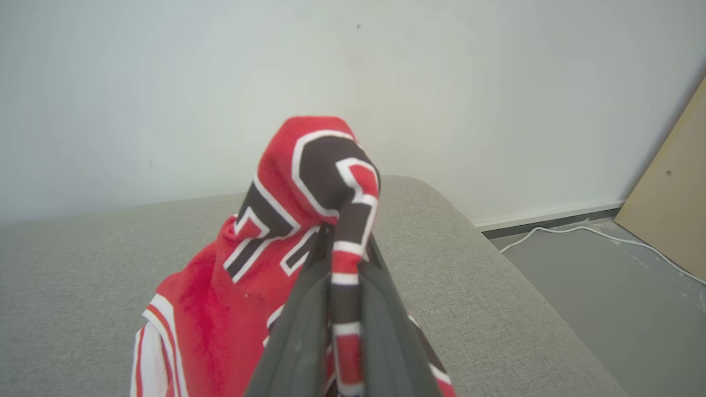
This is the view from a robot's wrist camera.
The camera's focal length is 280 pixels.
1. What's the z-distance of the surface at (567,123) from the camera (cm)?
65.5
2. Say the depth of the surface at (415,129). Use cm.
56.0
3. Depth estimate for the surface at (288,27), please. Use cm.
40.9
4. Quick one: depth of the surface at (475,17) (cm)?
45.8
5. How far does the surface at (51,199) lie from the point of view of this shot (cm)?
45.6
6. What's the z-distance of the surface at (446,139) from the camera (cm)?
58.9
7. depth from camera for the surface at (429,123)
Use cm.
55.9
